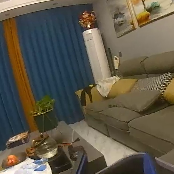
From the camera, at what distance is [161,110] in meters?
1.463

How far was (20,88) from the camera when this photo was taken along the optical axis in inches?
118.38

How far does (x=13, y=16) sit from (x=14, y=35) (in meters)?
0.395

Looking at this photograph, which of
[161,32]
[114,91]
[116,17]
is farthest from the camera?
[116,17]

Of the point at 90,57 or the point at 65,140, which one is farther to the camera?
the point at 90,57

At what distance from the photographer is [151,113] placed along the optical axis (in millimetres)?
1515

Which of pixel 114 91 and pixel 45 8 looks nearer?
pixel 114 91

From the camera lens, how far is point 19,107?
9.782ft

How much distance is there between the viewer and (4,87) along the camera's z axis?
9.542ft

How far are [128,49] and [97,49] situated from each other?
0.637 meters

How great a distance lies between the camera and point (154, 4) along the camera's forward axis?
1.917 m

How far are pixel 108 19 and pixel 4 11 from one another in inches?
75.86

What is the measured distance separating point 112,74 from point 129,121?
6.407 ft

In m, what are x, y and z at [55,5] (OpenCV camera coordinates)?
(-0.685, -1.657, 3.128)

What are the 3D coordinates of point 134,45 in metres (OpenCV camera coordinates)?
(0.730, -0.682, 2.590)

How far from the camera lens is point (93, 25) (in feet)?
10.701

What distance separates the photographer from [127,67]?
261.4 centimetres

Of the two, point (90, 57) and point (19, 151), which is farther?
point (90, 57)

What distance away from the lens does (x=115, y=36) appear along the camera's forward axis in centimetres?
304.3

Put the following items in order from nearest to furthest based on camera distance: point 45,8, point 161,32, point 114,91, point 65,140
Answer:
1. point 65,140
2. point 161,32
3. point 114,91
4. point 45,8

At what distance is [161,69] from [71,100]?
1.906m

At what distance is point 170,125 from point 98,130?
1.375 m

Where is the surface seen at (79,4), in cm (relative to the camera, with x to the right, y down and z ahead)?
(-22.7, -179.5, 340.9)
